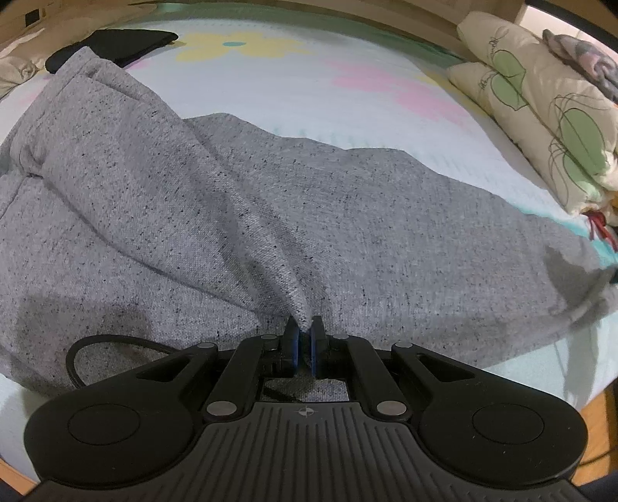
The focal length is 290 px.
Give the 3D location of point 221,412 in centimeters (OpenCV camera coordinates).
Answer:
(-2.0, 3.6, 5.7)

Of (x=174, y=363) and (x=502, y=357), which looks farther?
(x=502, y=357)

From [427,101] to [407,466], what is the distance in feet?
1.91

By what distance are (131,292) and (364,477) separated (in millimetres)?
164

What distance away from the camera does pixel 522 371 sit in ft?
0.58

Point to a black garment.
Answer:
[116,43]

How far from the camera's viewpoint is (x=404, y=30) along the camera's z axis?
858 mm

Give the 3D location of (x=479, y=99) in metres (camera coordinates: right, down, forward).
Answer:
(0.429, -0.394, 0.549)

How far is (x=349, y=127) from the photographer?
1.073ft

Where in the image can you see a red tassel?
[599,228]

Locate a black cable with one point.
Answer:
(70, 358)

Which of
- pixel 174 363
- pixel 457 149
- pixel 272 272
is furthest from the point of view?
pixel 457 149

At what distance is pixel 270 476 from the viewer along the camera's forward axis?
0.04 m

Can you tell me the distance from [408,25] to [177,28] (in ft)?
2.90

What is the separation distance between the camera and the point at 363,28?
2.694 feet

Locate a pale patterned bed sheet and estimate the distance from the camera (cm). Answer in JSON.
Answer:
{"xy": [328, 77], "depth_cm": 42.2}

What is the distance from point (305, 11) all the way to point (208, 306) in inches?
46.49

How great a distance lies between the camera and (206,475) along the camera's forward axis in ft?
0.13

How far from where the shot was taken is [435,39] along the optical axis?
86.9 cm

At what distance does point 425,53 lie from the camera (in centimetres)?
83.6

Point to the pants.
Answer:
[579,286]

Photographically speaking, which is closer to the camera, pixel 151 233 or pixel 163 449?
pixel 163 449
